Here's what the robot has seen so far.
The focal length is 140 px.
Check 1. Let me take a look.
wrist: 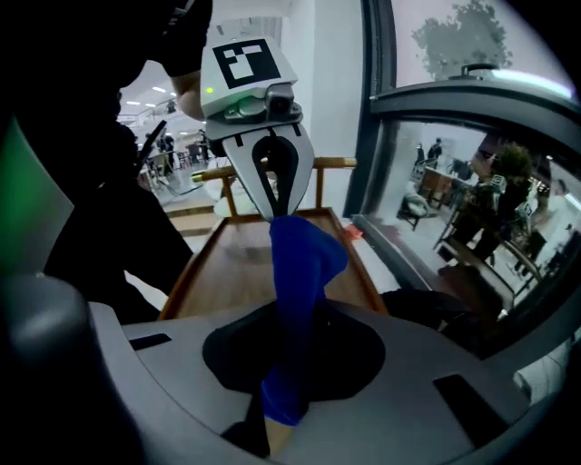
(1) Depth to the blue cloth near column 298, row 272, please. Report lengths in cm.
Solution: approx. 9.6 cm
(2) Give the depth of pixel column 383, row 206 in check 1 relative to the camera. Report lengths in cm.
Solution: approx. 85.7 cm
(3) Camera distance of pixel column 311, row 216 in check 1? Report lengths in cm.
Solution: approx. 34.9 cm
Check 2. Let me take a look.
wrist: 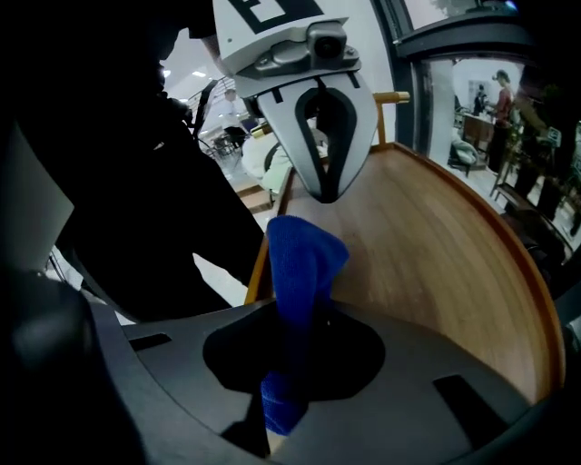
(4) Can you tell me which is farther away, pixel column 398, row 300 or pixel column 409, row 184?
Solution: pixel column 409, row 184
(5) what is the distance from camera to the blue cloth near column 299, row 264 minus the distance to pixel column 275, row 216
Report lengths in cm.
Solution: approx. -11.1 cm
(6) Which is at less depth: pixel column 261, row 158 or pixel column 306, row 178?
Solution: pixel column 306, row 178
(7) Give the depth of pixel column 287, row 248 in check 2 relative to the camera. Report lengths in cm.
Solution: approx. 10.1 cm
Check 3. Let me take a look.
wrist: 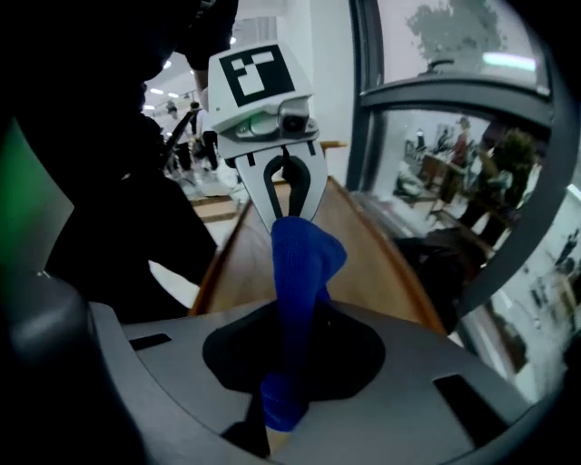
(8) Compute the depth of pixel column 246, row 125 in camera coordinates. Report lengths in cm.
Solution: approx. 10.5 cm
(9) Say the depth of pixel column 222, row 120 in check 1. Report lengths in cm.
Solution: approx. 10.4 cm
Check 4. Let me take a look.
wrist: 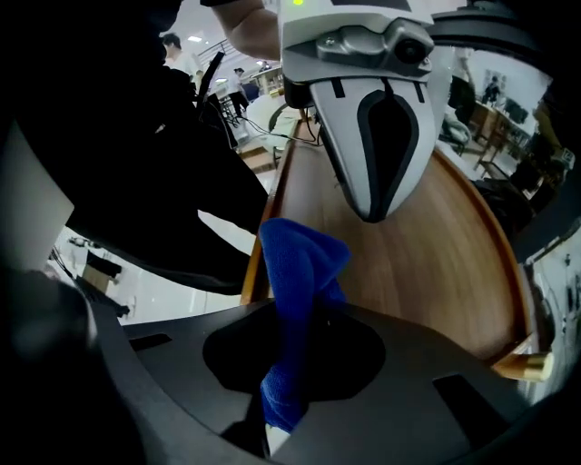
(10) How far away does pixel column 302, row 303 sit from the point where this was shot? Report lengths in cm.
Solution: approx. 8.6 cm
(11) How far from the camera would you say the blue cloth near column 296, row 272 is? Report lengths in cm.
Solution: approx. 9.4 cm
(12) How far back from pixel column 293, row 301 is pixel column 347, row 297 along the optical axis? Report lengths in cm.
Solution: approx. 2.2 cm
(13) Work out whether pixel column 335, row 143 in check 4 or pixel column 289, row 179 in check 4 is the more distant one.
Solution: pixel column 289, row 179 in check 4
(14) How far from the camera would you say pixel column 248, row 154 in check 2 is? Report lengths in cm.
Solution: approx. 120.4 cm
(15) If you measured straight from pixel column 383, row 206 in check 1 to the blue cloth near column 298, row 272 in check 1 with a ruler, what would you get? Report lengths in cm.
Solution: approx. 99.5 cm
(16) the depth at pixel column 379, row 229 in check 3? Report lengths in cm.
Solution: approx. 23.5 cm
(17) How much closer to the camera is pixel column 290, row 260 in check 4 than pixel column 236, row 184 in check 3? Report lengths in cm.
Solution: 93.7 cm
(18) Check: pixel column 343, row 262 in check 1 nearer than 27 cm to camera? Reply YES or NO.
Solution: YES
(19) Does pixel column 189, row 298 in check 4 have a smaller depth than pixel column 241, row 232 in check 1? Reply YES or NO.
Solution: NO
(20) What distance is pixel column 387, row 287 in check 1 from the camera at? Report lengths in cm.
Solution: approx. 45.8 cm
